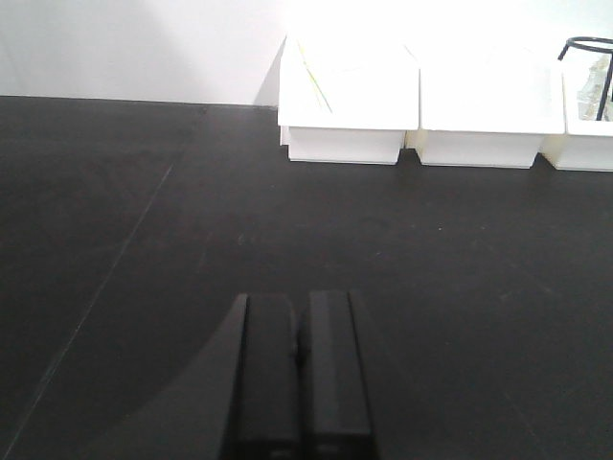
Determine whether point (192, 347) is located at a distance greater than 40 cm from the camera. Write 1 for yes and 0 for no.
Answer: 0
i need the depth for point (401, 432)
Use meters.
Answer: 0.068
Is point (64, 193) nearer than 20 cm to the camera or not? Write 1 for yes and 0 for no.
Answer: 0
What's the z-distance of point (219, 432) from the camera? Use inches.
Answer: 2.6
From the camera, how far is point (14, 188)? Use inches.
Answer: 19.4
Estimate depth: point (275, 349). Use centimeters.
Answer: 9.2
